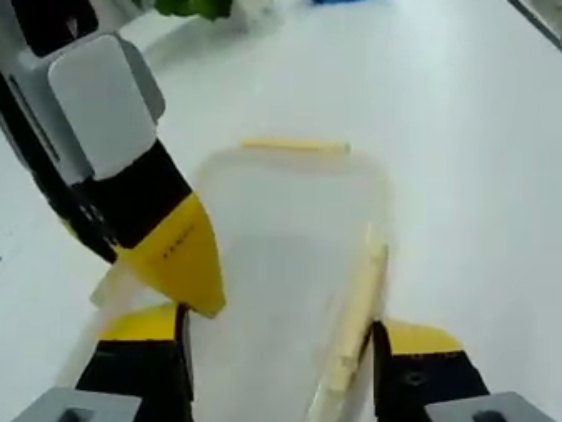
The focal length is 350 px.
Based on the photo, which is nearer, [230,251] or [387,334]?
[387,334]

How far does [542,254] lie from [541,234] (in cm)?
1.6

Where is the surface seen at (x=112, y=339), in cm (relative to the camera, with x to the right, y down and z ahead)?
(-4.5, 3.6, 8.4)

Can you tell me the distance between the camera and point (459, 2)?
1.584 feet

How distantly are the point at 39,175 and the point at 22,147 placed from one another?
0.015 metres

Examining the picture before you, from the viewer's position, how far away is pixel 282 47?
481mm

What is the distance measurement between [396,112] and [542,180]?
0.492 feet

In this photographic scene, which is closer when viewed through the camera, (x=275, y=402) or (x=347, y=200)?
(x=275, y=402)

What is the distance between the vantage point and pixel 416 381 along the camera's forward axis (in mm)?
78

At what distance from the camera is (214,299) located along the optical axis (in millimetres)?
117

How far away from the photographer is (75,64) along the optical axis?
0.063m

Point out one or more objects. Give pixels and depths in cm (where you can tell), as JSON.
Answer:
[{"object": "clear food container", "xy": [284, 252]}, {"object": "yellow latch", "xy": [296, 147], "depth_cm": 30.3}, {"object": "white table", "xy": [517, 169], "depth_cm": 22.2}]

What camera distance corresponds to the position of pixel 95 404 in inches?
2.19

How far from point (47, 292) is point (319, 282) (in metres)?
0.225

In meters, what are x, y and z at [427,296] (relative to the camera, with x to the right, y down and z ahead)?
(0.082, 0.050, 0.185)

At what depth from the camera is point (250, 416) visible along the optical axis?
6.40 inches

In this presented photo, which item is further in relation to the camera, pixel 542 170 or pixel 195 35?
pixel 195 35

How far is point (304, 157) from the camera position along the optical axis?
0.294 meters
